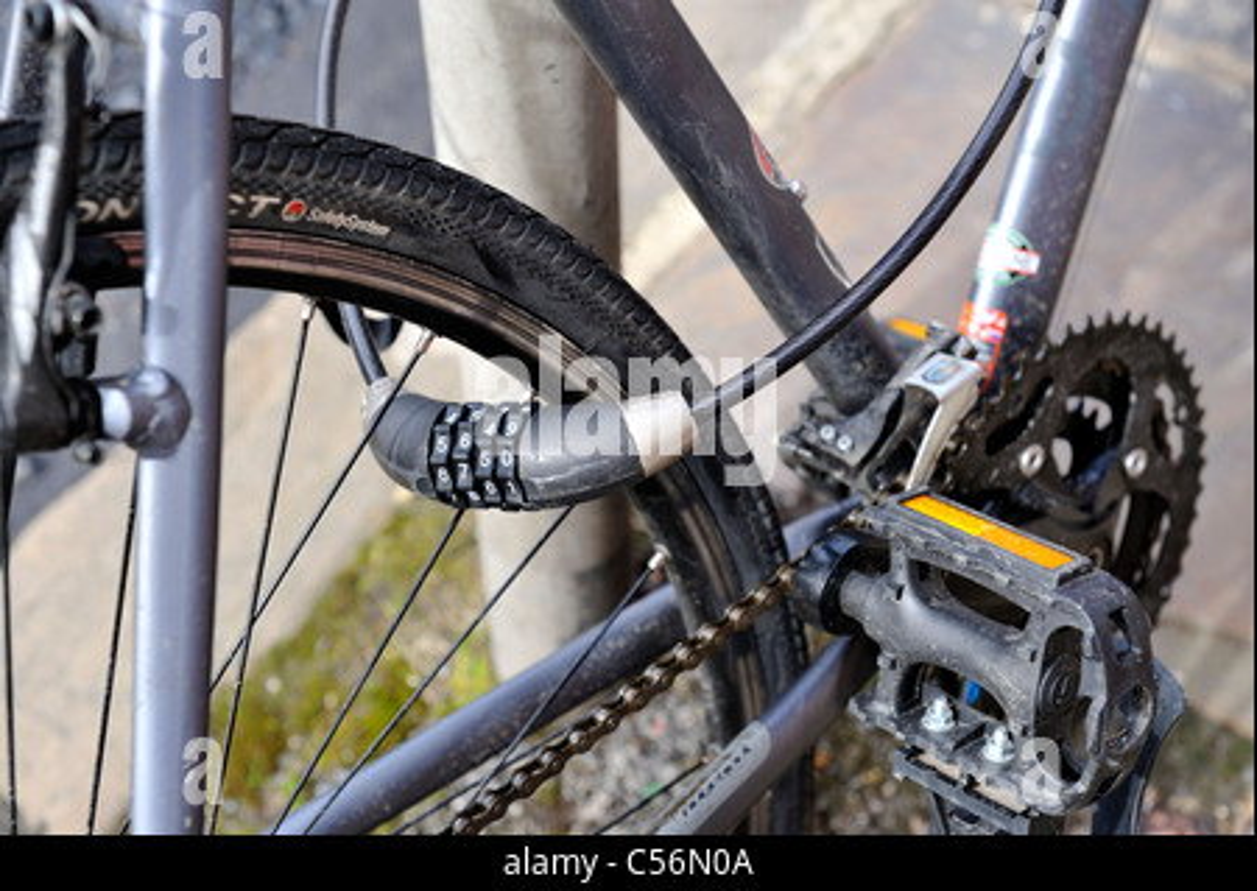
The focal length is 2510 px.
- the chainring at column 1093, row 451 range from camera (cm): 102
